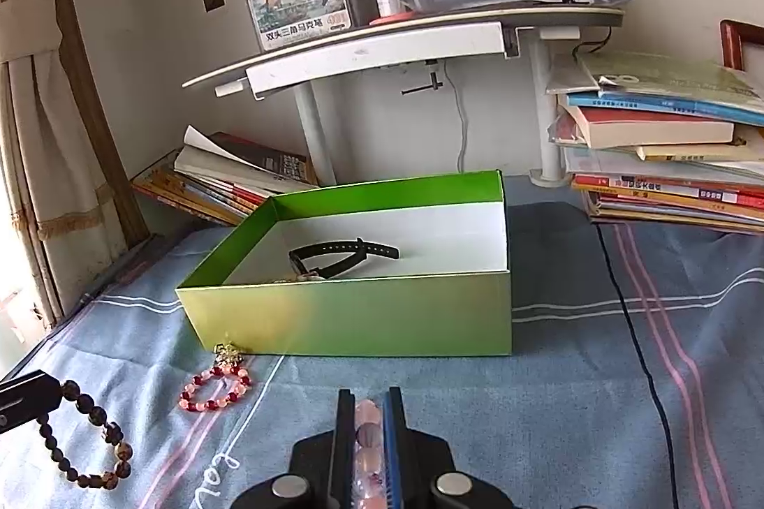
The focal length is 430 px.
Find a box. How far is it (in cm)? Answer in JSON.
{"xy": [441, 300], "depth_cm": 28.9}
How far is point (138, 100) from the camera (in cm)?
62.6
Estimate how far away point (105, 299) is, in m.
0.541
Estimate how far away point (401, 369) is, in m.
0.320
